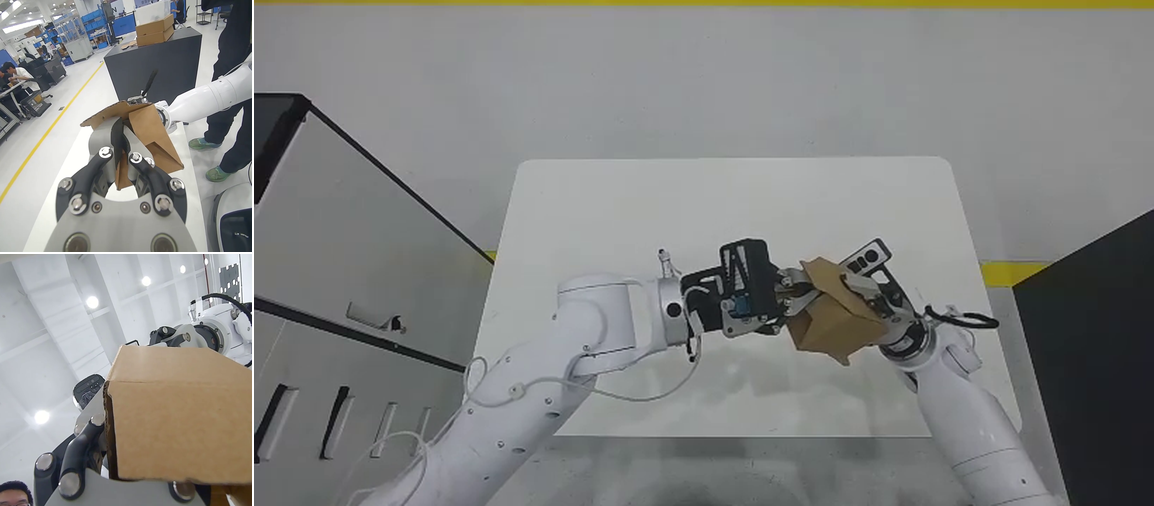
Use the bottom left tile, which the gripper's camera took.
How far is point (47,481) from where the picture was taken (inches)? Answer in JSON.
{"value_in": 2.6}
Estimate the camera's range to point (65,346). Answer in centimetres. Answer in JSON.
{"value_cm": 362.1}
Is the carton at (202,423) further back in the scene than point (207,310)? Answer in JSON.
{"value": false}
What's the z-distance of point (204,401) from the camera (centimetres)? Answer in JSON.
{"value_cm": 7.7}
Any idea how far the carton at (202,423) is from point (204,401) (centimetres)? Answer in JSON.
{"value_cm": 1.4}
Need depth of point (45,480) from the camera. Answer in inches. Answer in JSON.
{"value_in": 2.6}
